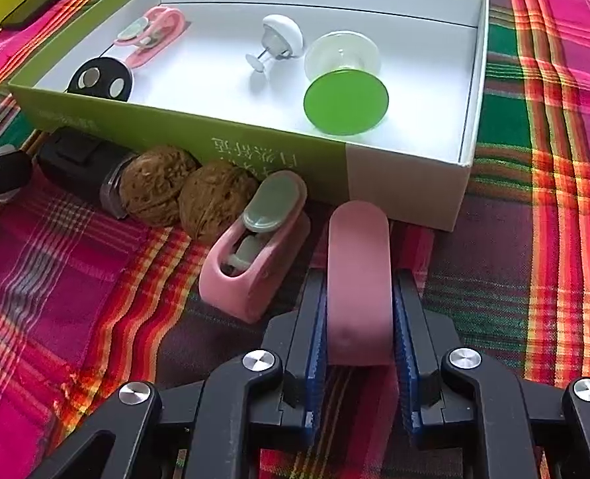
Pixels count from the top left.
What is the distance between the camera and the pink case seen at (358,265)?
Options: 113mm | 189mm
Answer:
113mm
Is the box seen at (412,199) nearer the camera than point (101,118), or is it the reverse?
Options: point (101,118) | the box seen at (412,199)
Answer:
the box seen at (412,199)
Could you tell me how far apart the box seen at (412,199) and the pink case seen at (358,265) really are?
Options: 33mm | 18mm | 6mm | 10mm
Answer:
33mm
